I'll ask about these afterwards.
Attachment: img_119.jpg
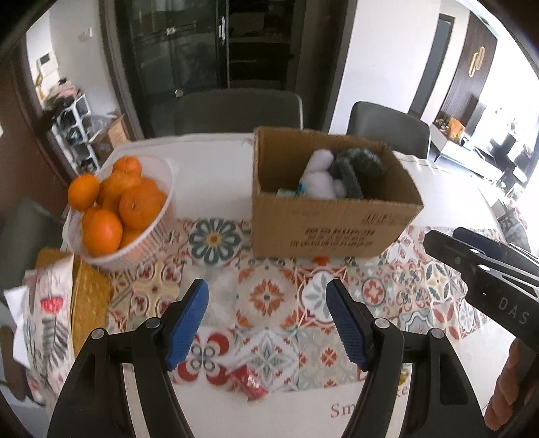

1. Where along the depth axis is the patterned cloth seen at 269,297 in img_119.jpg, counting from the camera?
306 mm
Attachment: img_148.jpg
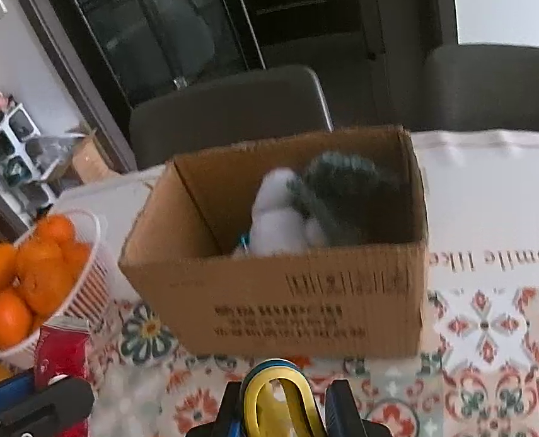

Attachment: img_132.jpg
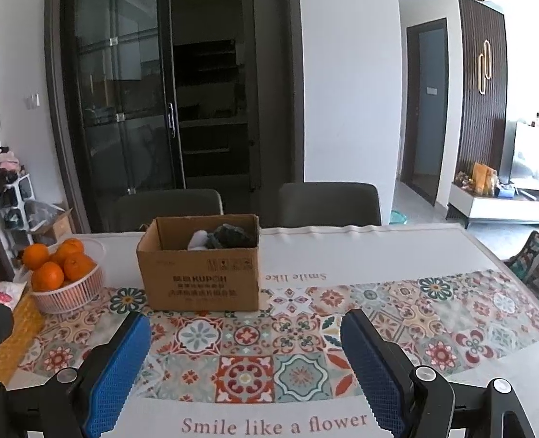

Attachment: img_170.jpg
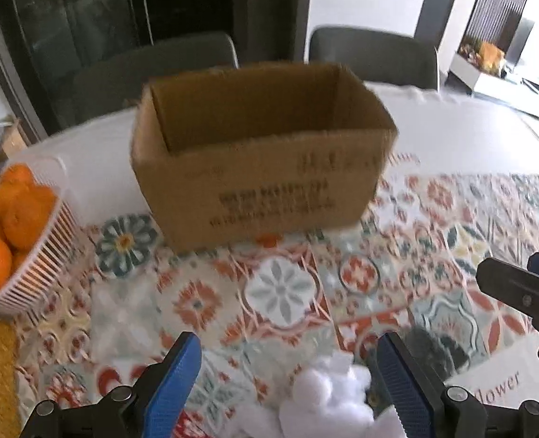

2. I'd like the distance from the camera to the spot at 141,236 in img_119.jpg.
263 mm
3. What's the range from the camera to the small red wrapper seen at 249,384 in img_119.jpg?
219 mm
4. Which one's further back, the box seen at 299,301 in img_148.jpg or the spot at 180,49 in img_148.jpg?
The spot at 180,49 in img_148.jpg
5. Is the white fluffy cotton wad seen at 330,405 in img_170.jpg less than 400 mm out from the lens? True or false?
True
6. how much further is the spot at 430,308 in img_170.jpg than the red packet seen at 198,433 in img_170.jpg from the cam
83 mm
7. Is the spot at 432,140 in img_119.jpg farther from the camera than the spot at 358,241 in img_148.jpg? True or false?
True
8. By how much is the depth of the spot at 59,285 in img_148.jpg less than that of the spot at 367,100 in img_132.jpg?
1135 mm
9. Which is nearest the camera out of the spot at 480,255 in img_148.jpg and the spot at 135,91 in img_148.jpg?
The spot at 480,255 in img_148.jpg
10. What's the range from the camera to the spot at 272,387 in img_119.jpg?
230 mm
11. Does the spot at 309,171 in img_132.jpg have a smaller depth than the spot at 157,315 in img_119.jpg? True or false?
False
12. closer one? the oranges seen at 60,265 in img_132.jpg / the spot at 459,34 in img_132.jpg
The oranges seen at 60,265 in img_132.jpg
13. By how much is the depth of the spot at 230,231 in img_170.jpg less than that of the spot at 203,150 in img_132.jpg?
3177 mm
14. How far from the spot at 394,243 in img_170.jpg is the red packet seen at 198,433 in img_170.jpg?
310 mm
